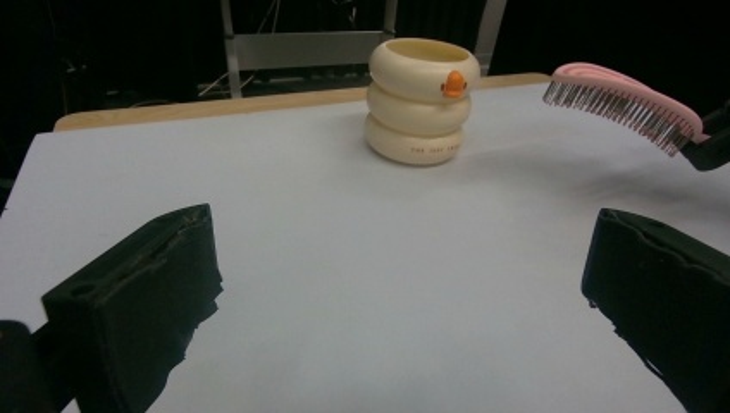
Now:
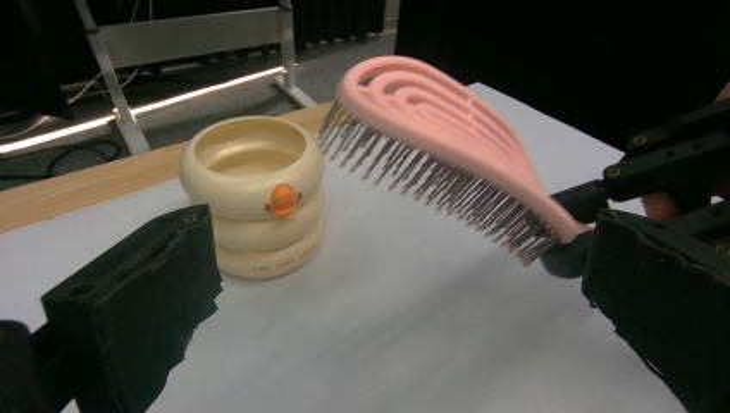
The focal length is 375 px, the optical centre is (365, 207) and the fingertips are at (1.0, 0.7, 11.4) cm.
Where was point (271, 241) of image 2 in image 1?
[432, 125]
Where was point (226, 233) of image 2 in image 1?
[398, 111]
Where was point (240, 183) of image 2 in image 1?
[423, 64]
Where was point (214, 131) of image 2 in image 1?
[393, 42]
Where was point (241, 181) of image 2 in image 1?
[425, 63]
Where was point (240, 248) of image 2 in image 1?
[405, 128]
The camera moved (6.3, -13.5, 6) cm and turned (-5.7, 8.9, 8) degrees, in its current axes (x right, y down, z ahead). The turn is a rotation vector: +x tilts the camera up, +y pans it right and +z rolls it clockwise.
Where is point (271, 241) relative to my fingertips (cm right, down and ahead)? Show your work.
Same point in image 1: (432, 125)
Lens distortion: small
Corrected for the turn = (432, 125) rotated by (5.7, -8.9, -8) degrees = (359, 82)
Shift in y = 82 - 241 = -159 px
Pixels from centre = 82 - 207 = -125 px
Depth = (focal length * move down - pixels from centre * move ahead) / shift = (375 * (-13.5) - (-125) * 6) / (-159) = (-5062.5 - (-750)) / (-159) = -4312.5 / (-159) = 27.1 cm
Right of the camera = (x - centre x) * depth / focal length = (271 - 365) * 27.1 / 375 = -6.8 cm
Down from the camera = (y - centre y) * depth / focal length = (241 - 207) * 27.1 / 375 = 2.5 cm
From the fingertips = (right, down, depth) - fingertips = (-6.8, 2.5, 27.1) - (1.0, 0.7, 11.4) = (-7.8, 1.8, 15.7) cm
Is that point where the fingertips would close? no
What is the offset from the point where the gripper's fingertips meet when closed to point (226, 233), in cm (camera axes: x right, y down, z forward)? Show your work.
Same point in image 1: (398, 111)
Lens distortion: small
Corrected for the turn = (398, 111) rotated by (5.7, -8.9, -8) degrees = (323, 70)
Shift in y = 70 - 233 = -163 px
Pixels from centre = 70 - 207 = -137 px
Depth = (focal length * move down - pixels from centre * move ahead) / shift = (375 * (-13.5) - (-137) * 6) / (-163) = (-5062.5 - (-822)) / (-163) = -4240.5 / (-163) = 26.0 cm
Right of the camera = (x - centre x) * depth / focal length = (226 - 365) * 26.0 / 375 = -9.6 cm
Down from the camera = (y - centre y) * depth / focal length = (233 - 207) * 26.0 / 375 = 1.8 cm
From the fingertips = (right, down, depth) - fingertips = (-9.6, 1.8, 26.0) - (1.0, 0.7, 11.4) = (-10.6, 1.1, 14.6) cm
Is that point where the fingertips would close? no
